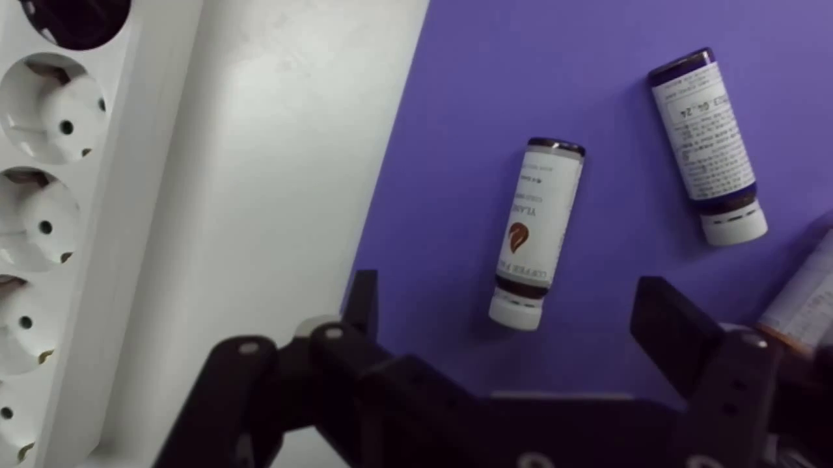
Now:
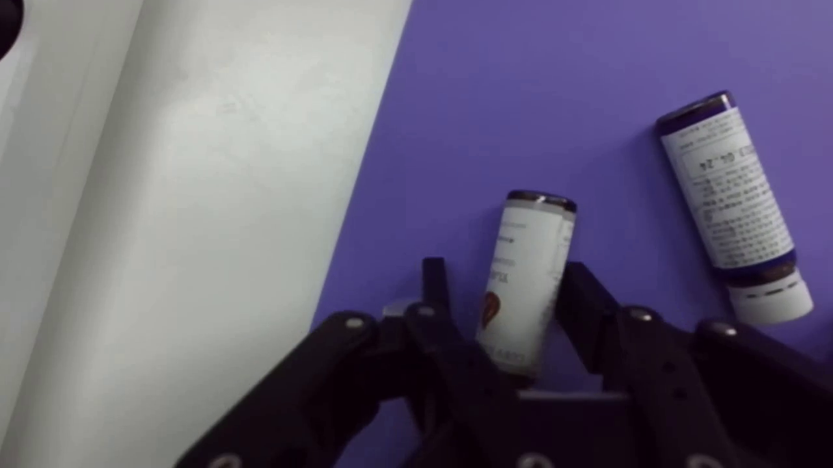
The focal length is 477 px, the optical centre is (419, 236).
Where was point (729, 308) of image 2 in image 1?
[701, 233]
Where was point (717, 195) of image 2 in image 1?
[693, 138]
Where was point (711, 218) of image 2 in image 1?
[688, 157]
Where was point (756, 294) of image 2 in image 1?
[721, 220]
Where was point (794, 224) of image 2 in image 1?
[756, 161]
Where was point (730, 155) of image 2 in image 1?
[706, 104]
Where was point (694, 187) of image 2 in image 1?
[675, 131]
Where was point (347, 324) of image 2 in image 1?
on the gripper
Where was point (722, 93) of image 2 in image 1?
[704, 50]
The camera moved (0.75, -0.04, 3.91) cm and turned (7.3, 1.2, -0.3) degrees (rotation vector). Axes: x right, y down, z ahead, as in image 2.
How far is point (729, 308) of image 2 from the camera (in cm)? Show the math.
In image 1: (701, 233)
Lens distortion: small
Without the rotation = (701, 233) rotated by (-7.3, -1.2, 0.3) degrees = (690, 295)
Parallax in x = 690 - 729 = -39 px
Pixels from centre = 690 - 419 = 271 px
Depth = (focal length × move right - pixels from centre × move ahead) / parallax = (477 × 0.75 - 271 × 3.91) / (-39) = (357.75 - 1059.61) / (-39) = -701.86 / (-39) = 18.0 cm
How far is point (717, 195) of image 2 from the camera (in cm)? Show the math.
In image 1: (693, 138)
Lens distortion: small
Without the rotation = (693, 138) rotated by (-7.3, -1.2, 0.3) degrees = (676, 202)
Parallax in x = 676 - 717 = -41 px
Pixels from centre = 676 - 419 = 257 px
Depth = (focal length × move right - pixels from centre × move ahead) / parallax = (477 × 0.75 - 257 × 3.91) / (-41) = (357.75 - 1004.87) / (-41) = -647.12 / (-41) = 15.8 cm
